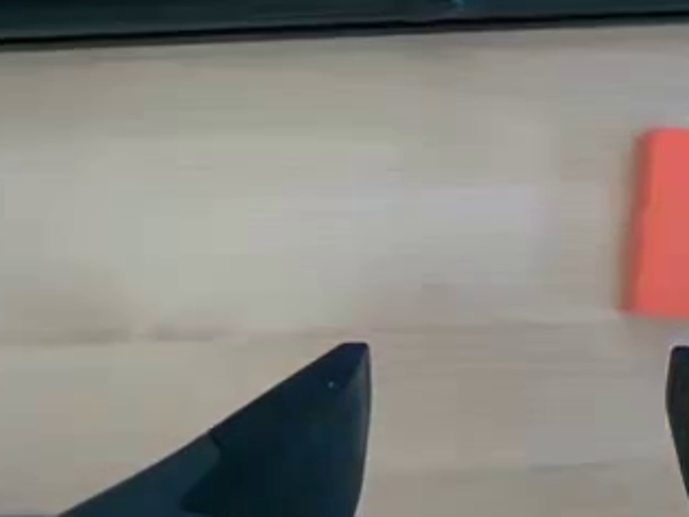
range to point (27, 450) (cm) = 25.7
est. distance point (27, 450) to point (151, 255) (cm) = 7.8
point (483, 311) range from camera (cm) = 23.5
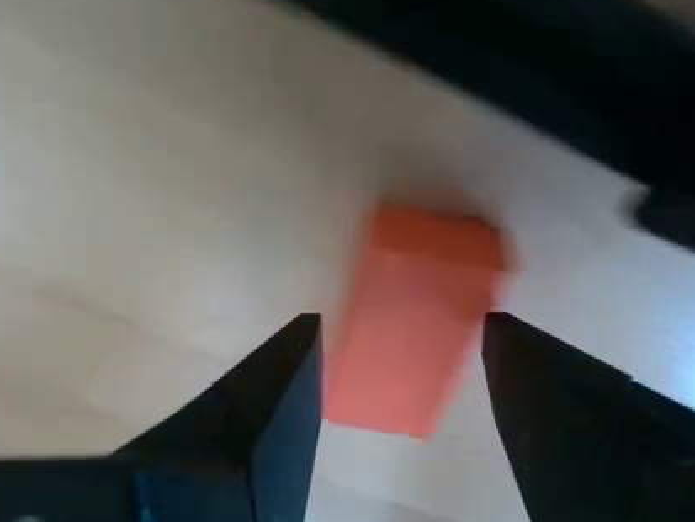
range to point (394, 78) (cm) = 9.1
est. distance point (202, 308) to point (394, 78) (cm) = 7.5
point (480, 140) range from camera (cm) = 9.7
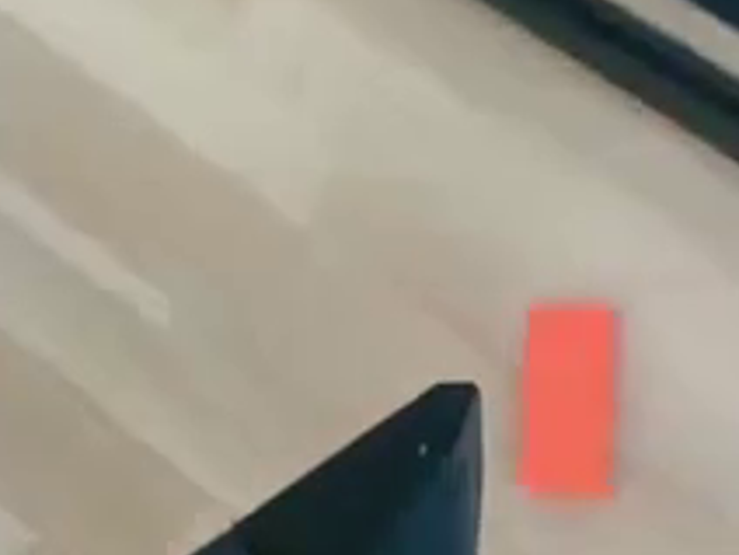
range to point (186, 514) (cm) = 41.6
est. distance point (186, 514) to point (165, 71) (cm) = 16.0
point (158, 127) range from camera (cm) = 43.6
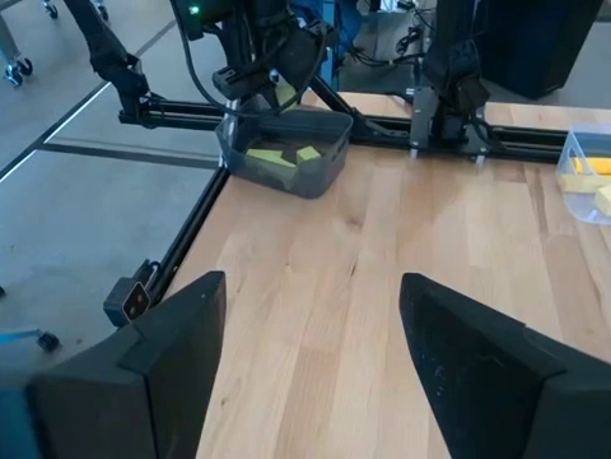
range to point (57, 60) (cm) = 285.3
est. distance point (518, 65) to point (154, 357) (cm) = 263.8
point (77, 153) range from camera (cm) = 204.7
